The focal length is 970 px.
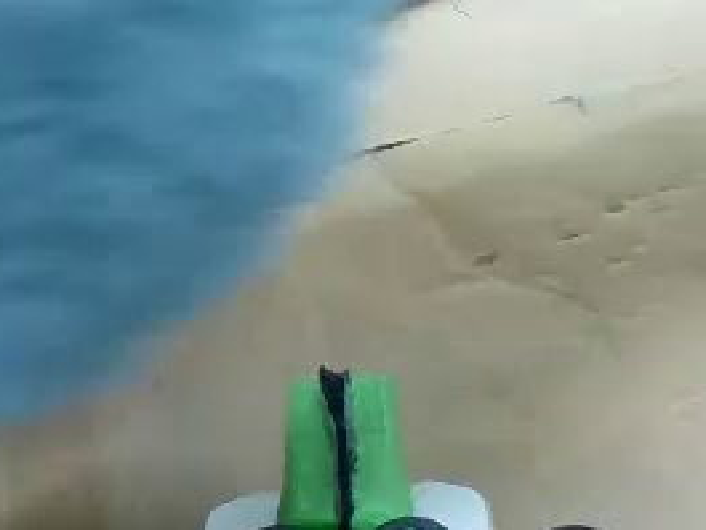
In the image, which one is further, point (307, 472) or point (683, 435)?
point (683, 435)

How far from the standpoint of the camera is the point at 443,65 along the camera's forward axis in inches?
9.67

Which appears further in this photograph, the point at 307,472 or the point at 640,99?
the point at 640,99

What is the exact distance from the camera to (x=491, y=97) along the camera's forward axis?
0.236m

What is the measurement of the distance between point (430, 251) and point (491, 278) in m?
0.014

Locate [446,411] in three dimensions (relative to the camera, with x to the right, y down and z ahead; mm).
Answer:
(18, 27, 179)

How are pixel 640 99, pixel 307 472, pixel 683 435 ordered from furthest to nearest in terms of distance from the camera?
pixel 640 99
pixel 683 435
pixel 307 472

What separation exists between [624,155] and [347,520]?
0.132m

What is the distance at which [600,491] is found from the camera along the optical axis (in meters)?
0.167

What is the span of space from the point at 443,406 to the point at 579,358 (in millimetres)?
29

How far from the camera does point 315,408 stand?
0.141 metres

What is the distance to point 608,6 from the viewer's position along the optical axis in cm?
26.1

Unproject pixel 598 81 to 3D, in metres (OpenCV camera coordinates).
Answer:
(0.063, -0.046, 0.239)

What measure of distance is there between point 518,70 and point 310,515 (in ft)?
0.512

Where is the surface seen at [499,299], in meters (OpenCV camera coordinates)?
(0.030, 0.007, 0.196)

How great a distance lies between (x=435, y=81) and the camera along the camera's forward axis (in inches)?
9.50

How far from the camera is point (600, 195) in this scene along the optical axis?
21.3cm

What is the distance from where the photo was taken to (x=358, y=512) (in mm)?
118

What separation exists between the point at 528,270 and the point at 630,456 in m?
0.047

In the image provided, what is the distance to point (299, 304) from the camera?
0.196m

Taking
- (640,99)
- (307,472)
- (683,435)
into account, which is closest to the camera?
(307,472)
